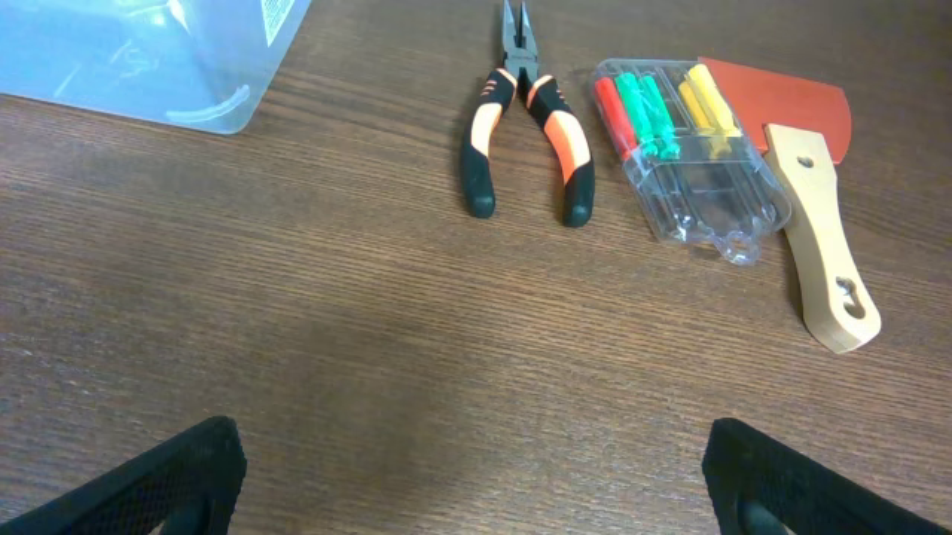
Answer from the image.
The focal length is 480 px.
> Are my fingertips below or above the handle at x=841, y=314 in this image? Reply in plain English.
The fingertips appear below the handle at x=841, y=314 in the image.
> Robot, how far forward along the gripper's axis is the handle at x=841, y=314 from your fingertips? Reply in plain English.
Around 11.3 cm to go.
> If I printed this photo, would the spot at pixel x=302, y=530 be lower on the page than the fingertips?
Yes.
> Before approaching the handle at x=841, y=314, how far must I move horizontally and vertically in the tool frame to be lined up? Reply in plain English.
Go 16.3 cm right and 3.6 cm down.
